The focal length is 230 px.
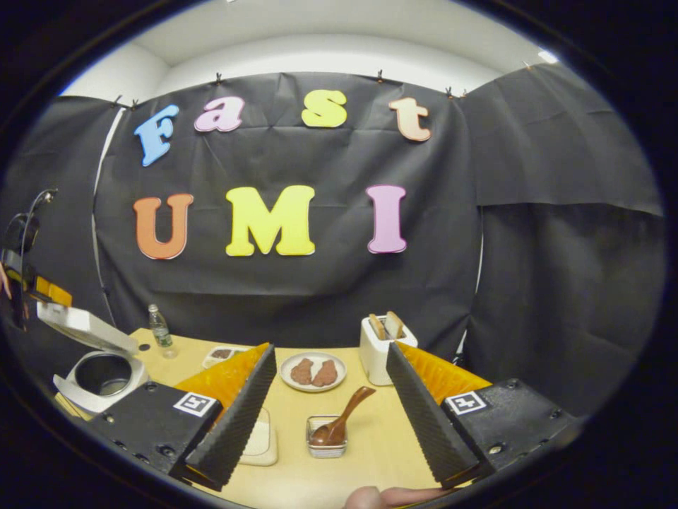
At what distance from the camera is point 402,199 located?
902 mm

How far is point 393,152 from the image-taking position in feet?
2.962

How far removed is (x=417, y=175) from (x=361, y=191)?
272 millimetres

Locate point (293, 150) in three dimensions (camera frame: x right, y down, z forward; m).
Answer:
(-0.183, -0.488, 0.841)

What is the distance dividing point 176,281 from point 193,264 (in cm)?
11.9

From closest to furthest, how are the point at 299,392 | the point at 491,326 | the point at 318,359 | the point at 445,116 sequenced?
the point at 299,392 < the point at 318,359 < the point at 491,326 < the point at 445,116

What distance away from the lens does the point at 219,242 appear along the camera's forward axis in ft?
2.647

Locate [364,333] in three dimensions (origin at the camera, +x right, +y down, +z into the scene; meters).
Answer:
(0.077, 0.265, 0.638)

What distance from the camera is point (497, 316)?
764mm

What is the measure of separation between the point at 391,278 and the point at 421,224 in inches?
11.42

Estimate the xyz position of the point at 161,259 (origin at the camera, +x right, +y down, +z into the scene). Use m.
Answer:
(-0.745, 0.022, 0.743)

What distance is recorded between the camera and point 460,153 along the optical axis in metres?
0.929

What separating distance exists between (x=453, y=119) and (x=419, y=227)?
2.559 ft

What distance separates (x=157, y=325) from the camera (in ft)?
1.716

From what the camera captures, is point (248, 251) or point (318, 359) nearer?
point (318, 359)

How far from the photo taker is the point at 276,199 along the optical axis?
846 mm

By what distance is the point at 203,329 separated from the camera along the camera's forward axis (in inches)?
31.58

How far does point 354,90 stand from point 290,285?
1.109 metres

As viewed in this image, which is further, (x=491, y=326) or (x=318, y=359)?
(x=491, y=326)

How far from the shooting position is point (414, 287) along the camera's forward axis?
0.916 m

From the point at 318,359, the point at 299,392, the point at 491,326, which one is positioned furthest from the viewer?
the point at 491,326

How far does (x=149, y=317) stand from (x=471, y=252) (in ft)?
5.016

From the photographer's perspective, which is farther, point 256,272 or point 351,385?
point 256,272
